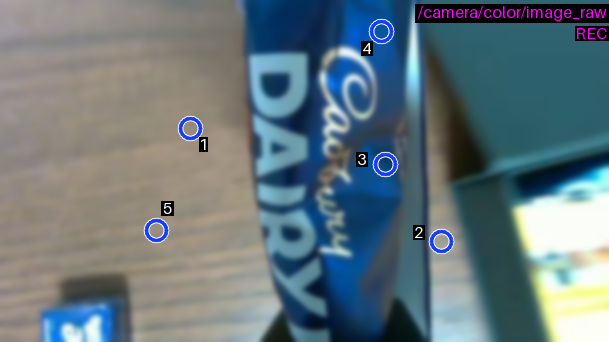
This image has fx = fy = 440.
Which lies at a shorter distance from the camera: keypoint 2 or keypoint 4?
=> keypoint 4
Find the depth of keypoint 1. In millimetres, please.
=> 271 mm
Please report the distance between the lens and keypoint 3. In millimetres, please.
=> 70 mm
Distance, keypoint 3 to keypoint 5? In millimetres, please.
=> 224 mm
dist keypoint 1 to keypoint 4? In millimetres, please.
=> 219 mm
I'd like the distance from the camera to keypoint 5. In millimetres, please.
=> 267 mm
